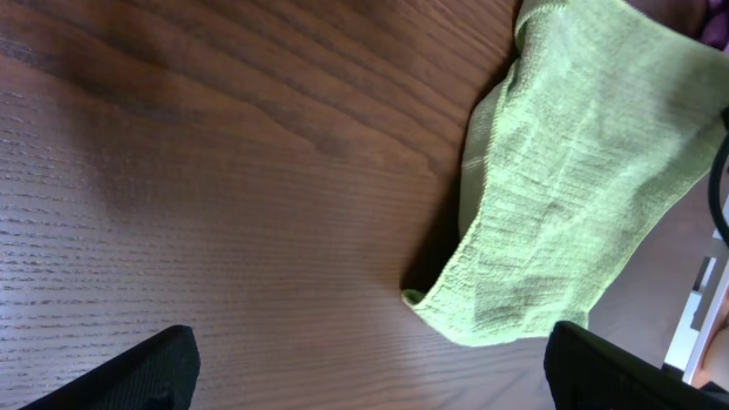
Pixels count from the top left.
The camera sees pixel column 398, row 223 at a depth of 23.8 centimetres.
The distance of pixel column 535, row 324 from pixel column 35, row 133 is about 36.9 centimetres.
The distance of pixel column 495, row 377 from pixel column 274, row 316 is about 26.3 centimetres.
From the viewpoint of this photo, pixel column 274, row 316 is 20.3 centimetres away.
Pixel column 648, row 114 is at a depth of 34.0 centimetres.
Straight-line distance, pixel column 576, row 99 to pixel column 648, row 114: 9.9 centimetres.
